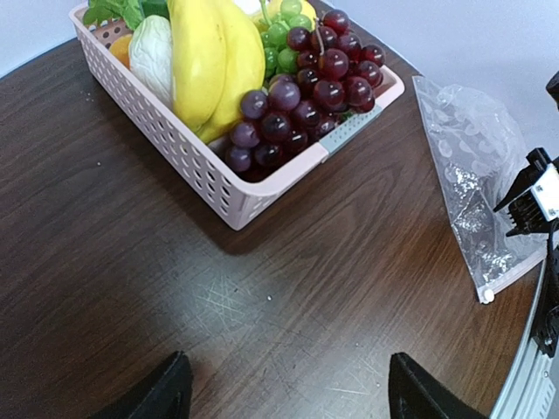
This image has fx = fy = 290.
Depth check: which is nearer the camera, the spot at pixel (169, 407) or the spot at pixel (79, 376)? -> spot at pixel (169, 407)
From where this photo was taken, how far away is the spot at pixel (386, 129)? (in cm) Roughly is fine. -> 34
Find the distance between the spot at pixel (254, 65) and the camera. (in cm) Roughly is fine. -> 19
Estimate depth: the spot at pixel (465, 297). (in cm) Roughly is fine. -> 27
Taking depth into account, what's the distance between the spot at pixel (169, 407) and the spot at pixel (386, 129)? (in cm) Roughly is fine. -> 35
